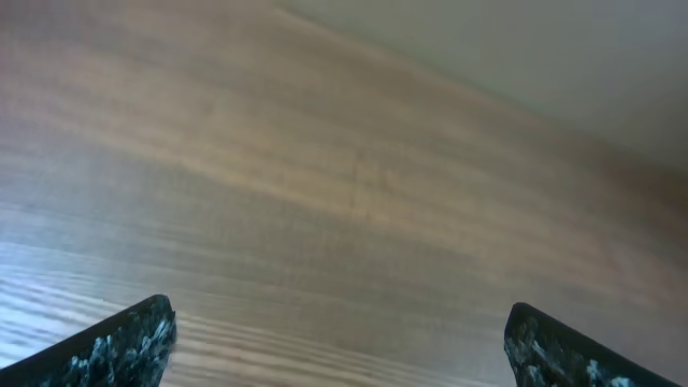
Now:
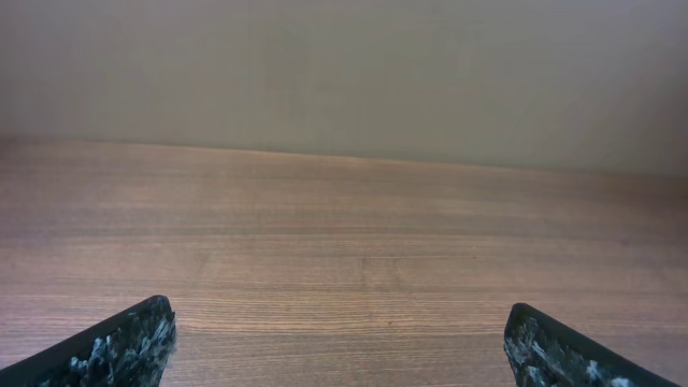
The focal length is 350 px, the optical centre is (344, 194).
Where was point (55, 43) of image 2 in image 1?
out of view
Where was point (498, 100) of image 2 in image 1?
[542, 35]
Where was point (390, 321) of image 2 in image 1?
[370, 214]
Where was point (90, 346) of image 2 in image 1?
on the gripper
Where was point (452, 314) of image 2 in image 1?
[424, 223]
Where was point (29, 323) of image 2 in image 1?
[33, 117]
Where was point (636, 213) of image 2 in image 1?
[613, 188]
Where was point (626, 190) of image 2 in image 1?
[614, 165]
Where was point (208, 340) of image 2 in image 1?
[204, 182]
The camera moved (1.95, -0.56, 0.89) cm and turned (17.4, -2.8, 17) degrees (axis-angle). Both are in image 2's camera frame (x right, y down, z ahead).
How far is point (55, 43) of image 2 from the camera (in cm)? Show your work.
Match in image 1: out of view, so can't triangulate
Depth by eye ≈ 50.6 cm
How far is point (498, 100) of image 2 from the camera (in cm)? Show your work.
Match in image 1: (542, 35)
Lens distortion: small
Without the rotation = (542, 35) rotated by (-17.4, 2.8, -17) degrees = (506, 100)
Disparity in x = 506 - 498 = 8 px, too small to triangulate
Depth by eye ≈ 62.0 cm
